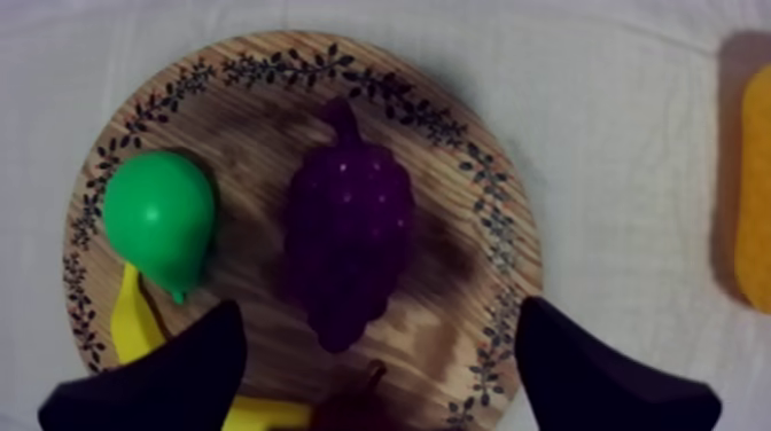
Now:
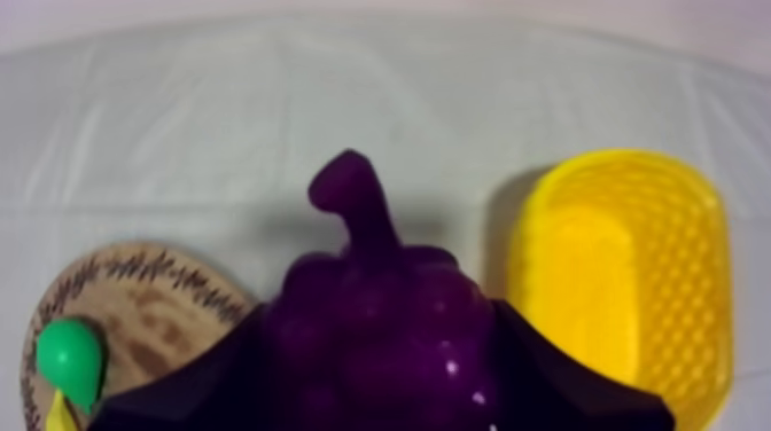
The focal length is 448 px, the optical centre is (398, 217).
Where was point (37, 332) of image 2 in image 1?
[92, 183]
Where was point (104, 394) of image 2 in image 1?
[208, 270]
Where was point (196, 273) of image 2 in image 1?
[390, 77]
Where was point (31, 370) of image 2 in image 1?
[81, 243]
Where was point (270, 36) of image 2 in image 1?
out of view
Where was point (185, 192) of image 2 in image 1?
out of view
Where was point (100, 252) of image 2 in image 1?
[215, 49]
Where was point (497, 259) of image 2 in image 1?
[726, 113]
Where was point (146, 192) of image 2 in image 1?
out of view
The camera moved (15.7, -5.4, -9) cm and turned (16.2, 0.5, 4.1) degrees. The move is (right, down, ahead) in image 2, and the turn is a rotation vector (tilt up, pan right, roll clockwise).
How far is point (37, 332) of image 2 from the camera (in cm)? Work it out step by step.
Match in image 1: (92, 183)
Lens distortion: too large to triangulate
Depth by eye ≈ 32.0 cm
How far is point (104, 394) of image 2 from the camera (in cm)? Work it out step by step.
Match in image 1: (208, 270)
Lens distortion: too large to triangulate
Depth by eye ≈ 32.0 cm
